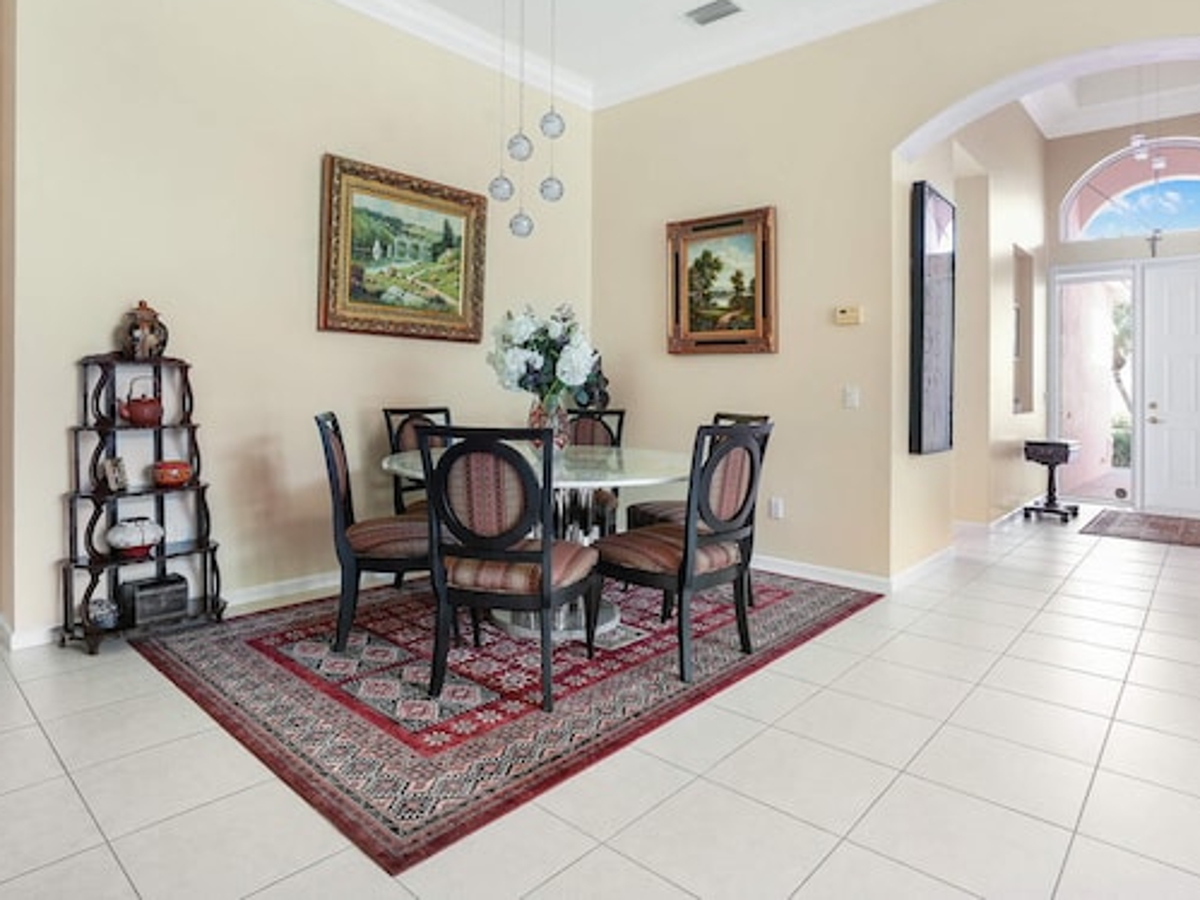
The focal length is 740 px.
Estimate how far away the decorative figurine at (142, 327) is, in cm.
322.3
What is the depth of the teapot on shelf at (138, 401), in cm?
317.7
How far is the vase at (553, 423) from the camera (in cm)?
343.7
